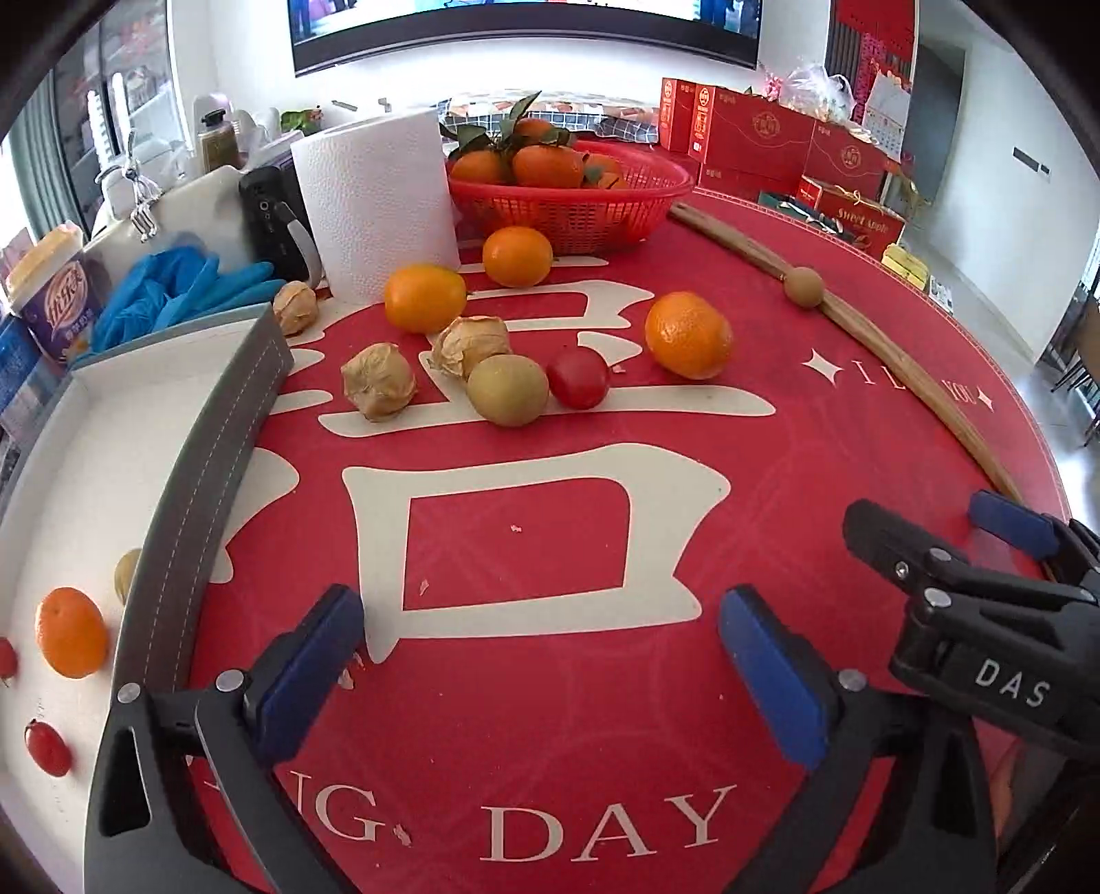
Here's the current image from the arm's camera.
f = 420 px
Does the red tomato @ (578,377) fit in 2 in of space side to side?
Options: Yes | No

Yes

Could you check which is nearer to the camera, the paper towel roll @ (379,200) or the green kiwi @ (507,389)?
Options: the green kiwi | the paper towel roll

the green kiwi

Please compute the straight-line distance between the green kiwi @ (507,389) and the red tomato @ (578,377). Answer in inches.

1.0 in

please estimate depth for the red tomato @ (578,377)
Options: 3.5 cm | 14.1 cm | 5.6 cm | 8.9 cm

14.1 cm

